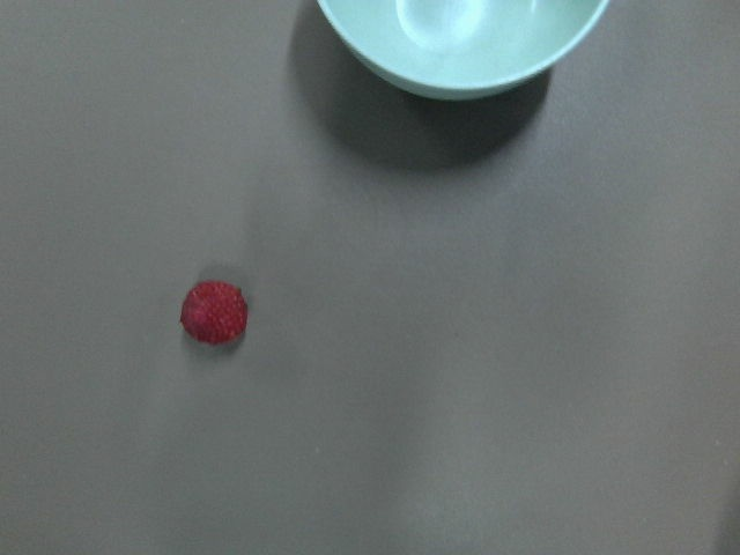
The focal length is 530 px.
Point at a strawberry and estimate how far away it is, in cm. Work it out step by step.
Position in the image: (214, 306)
Endpoints: (182, 312), (246, 312)
Size in the image = 246 - 182 = 64 px
Real size ~ 3.0 cm
Depth = focal length * real size / size in the image = 530 * 3.0 / 64 = 24.8 cm
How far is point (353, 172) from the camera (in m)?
0.276
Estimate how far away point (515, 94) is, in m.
0.275
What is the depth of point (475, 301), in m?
0.272
